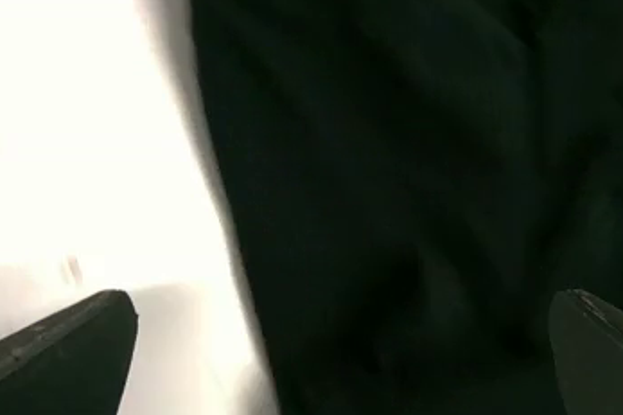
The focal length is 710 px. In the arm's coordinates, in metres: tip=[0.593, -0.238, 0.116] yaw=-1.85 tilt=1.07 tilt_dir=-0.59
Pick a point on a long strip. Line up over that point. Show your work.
Long strip: at (453, 238)
Going straight down, the gripper lands at: (196, 302)
Gap right in the picture: about 0.097 m
Gap up in the picture: about 0.024 m
Picture right, in the arm's axes = (cos(yaw), sin(yaw)) = (cos(-1.85), sin(-1.85)) = (-0.276, -0.961)
Picture up, in the arm's axes = (-sin(yaw), cos(yaw)) = (0.961, -0.276)
Move = gap right * picture right + gap up * picture up = 0.097 * (-0.276, -0.961) + 0.024 * (0.961, -0.276) = (-0.004, -0.100) m
Goal = tip + move = (0.593, -0.238) + (-0.004, -0.100) = (0.589, -0.338) m
Distance to move = sqrt((-0.004)^2 + (-0.100)^2) = 0.100 m
Lined up before moving (within 0.02 m)? 0.100 >= 0.02, so no
